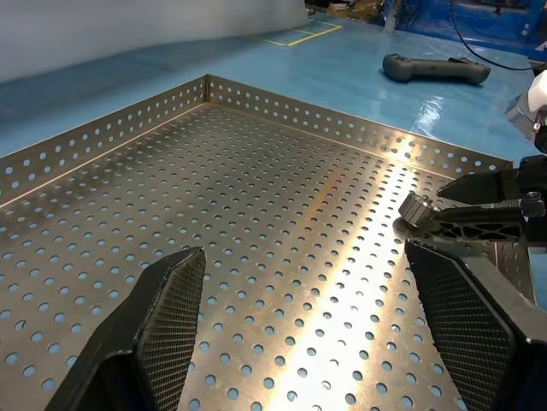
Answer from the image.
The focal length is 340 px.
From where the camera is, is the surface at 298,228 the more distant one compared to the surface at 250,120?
no
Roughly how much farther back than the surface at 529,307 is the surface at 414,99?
53.0 cm
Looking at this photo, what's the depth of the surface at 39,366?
17.7 cm
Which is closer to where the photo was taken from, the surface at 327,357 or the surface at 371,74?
the surface at 327,357
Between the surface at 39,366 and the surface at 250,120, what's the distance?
33.2 cm
